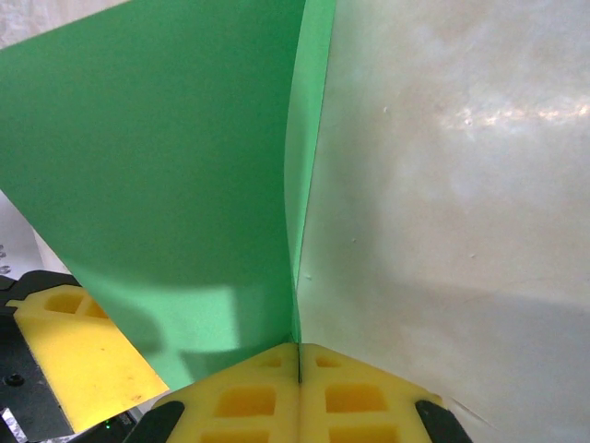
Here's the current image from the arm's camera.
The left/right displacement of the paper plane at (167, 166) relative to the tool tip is 35 mm to the left.
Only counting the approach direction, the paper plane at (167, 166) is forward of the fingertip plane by 26 mm.
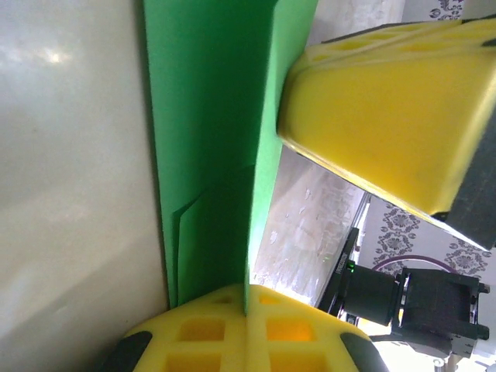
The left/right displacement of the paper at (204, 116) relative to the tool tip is 8 mm to the left.
